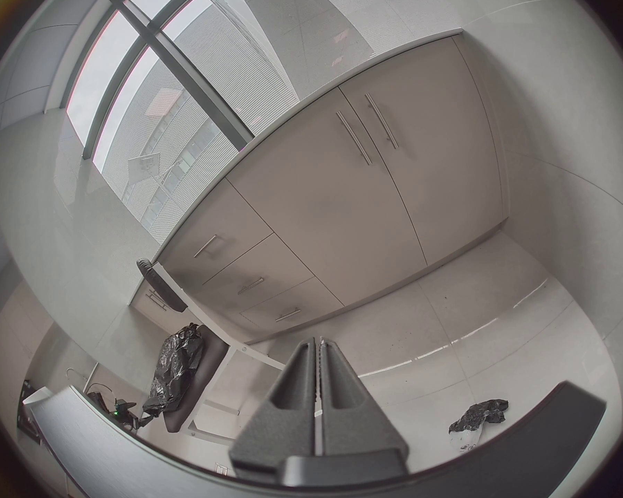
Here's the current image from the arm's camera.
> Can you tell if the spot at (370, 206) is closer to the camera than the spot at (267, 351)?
yes
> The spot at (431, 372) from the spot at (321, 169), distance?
705 mm
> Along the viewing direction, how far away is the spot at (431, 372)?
439 mm
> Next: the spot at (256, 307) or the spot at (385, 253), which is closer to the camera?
the spot at (385, 253)
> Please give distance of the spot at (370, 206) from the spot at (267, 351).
969 mm
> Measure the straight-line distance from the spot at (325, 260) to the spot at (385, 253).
201 mm
